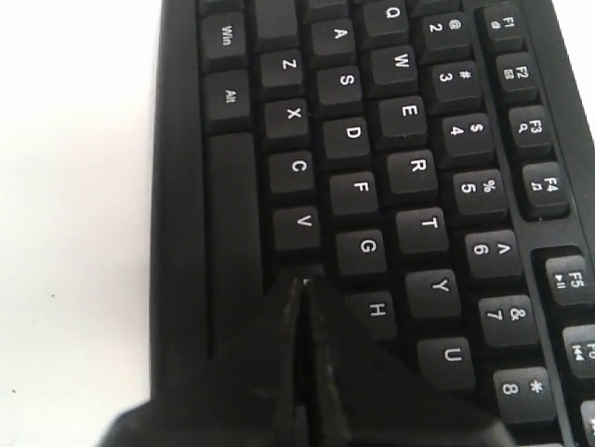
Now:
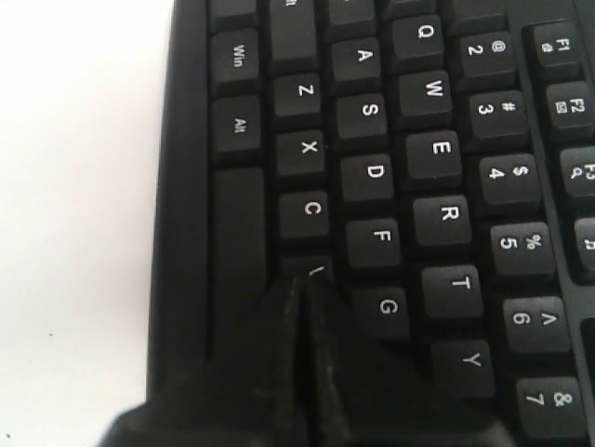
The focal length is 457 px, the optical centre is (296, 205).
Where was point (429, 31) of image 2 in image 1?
[396, 12]
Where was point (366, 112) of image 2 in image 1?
[344, 82]
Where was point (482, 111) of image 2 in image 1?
[442, 79]
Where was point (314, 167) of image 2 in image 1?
[299, 131]
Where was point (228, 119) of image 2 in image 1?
[219, 90]
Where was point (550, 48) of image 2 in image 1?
[498, 25]
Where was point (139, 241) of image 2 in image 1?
[138, 207]
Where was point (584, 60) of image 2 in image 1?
[526, 34]
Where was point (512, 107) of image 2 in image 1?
[468, 75]
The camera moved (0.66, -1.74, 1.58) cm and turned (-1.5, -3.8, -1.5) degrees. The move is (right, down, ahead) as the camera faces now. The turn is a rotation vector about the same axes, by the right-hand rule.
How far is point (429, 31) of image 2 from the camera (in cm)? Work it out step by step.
In image 1: (396, 12)
Lens distortion: small
Corrected for the turn = (396, 12) rotated by (1.5, 3.8, 1.5) degrees = (435, -3)
Disparity in y = -3 - 31 = -34 px
Pixels from centre = -3 - 205 = -208 px
Depth = (focal length * move down - pixels from centre * move ahead) / disparity = (457 * (-1.74) - (-208) * 1.58) / (-34) = (-795.18 - (-328.64)) / (-34) = -466.54 / (-34) = 13.7 cm
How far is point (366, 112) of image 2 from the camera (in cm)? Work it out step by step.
In image 1: (344, 82)
Lens distortion: small
Corrected for the turn = (344, 82) rotated by (1.5, 3.8, 1.5) degrees = (379, 70)
Disparity in y = 70 - 112 = -42 px
Pixels from centre = 70 - 205 = -135 px
Depth = (focal length * move down - pixels from centre * move ahead) / disparity = (457 * (-1.74) - (-135) * 1.58) / (-42) = (-795.18 - (-213.3)) / (-42) = -581.88 / (-42) = 13.9 cm
